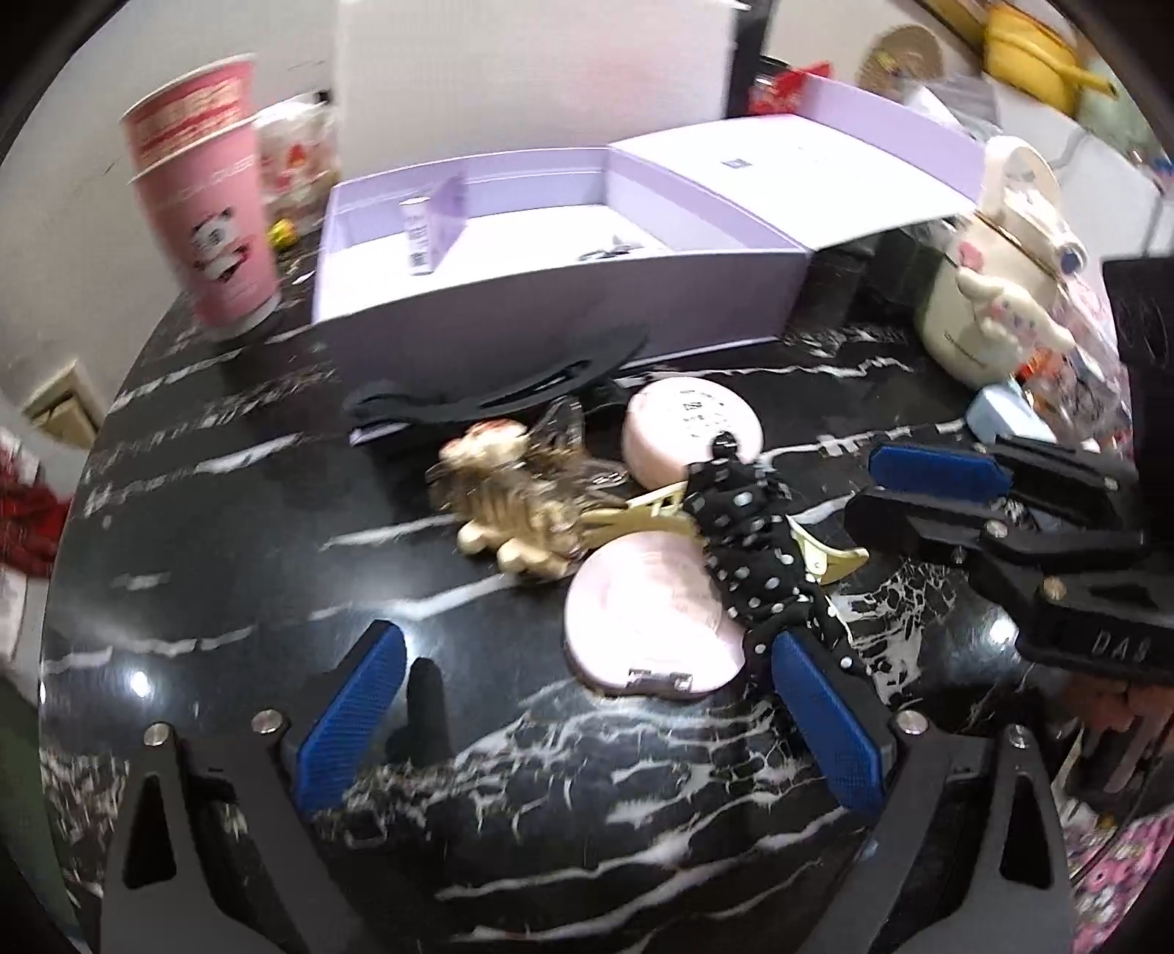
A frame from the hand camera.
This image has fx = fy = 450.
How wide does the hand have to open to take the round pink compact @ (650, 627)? ~4.5cm
